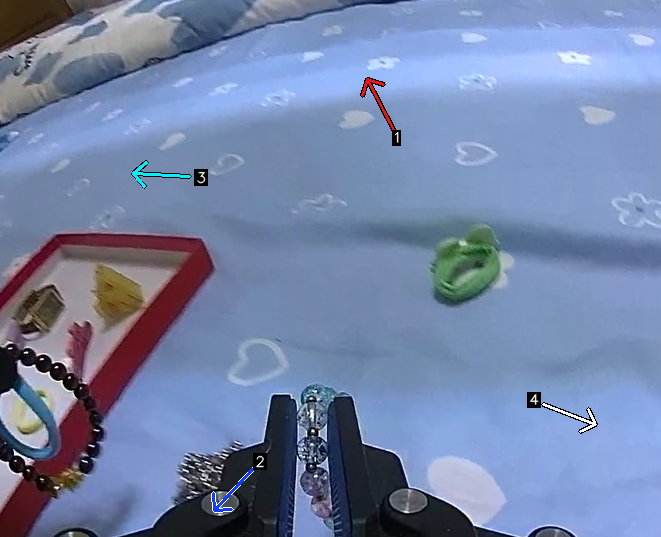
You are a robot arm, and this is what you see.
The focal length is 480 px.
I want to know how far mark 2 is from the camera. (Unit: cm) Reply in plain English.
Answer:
The photo places mark 2 at a depth of 7.1 cm.
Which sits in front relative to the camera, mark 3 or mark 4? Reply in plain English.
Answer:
In the depth comparison of mark 3 and mark 4, the closer one is mark 4.
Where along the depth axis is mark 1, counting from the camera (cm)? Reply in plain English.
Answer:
Relative to the camera, mark 1 sits at a depth of 55.6 cm.
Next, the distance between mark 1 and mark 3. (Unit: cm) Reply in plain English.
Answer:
The 3D distance between mark 1 and mark 3 comes to 30.9 cm.
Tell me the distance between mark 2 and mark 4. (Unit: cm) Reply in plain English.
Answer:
Taking depth into account, mark 2 and mark 4 are 18.7 cm apart.
